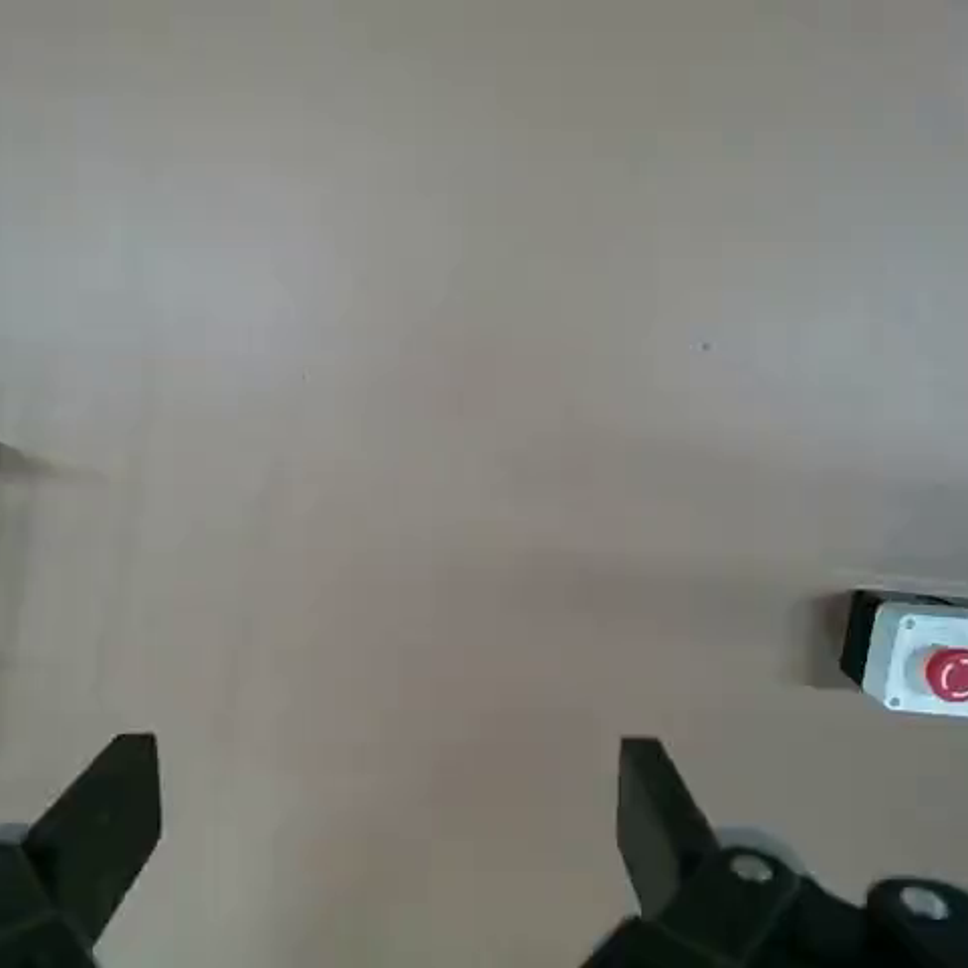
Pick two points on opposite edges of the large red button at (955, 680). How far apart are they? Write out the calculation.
Physical size: about 3.6 cm
Endpoints: (955, 648), (955, 700)
Apparent size = 700 - 648 = 52 px
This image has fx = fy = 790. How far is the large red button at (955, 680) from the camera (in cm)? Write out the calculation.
Depth = focal length * physical size / apparent size = 790 * 3.6 / 52 = 54.7 cm
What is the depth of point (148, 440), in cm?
59.7
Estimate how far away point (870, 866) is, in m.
0.647
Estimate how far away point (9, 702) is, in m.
0.631
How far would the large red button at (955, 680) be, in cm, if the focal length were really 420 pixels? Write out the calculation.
Depth = focal length * physical size / apparent size = 420 * 3.6 / 52 = 29.1 cm
